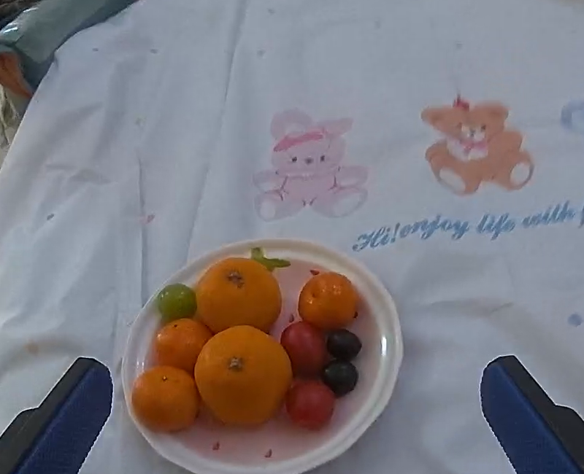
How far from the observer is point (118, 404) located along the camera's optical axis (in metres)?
0.300

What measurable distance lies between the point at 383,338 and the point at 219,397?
4.53 inches

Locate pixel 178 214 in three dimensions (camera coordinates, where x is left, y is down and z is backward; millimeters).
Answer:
(110, -22, -428)

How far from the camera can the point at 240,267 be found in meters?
0.320

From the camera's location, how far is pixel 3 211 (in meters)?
0.458

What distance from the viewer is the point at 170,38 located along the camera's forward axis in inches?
26.12

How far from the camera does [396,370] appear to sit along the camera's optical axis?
0.269 meters

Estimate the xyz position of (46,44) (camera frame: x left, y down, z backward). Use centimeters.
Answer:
(34.0, -26.4, -51.4)

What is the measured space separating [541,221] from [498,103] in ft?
0.560

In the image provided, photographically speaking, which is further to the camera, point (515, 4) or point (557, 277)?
point (515, 4)

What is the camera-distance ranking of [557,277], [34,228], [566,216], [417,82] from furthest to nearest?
[417,82] > [34,228] > [566,216] > [557,277]

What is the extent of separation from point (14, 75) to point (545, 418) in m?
0.634

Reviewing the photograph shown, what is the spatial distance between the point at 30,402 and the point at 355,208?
327 millimetres

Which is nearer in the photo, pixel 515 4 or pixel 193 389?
pixel 193 389

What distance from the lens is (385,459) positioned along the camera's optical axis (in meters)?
0.245

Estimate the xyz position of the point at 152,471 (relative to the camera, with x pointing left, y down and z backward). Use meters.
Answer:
(0.093, 0.157, -0.263)

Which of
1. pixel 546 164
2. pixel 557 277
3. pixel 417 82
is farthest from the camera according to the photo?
pixel 417 82

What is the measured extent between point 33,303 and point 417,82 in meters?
0.473

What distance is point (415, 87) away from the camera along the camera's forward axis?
484mm

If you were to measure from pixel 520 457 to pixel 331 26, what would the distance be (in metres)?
0.651

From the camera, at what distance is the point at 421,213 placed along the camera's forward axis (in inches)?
14.45

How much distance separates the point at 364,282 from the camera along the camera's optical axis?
32.9cm

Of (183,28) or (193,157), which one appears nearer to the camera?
(193,157)
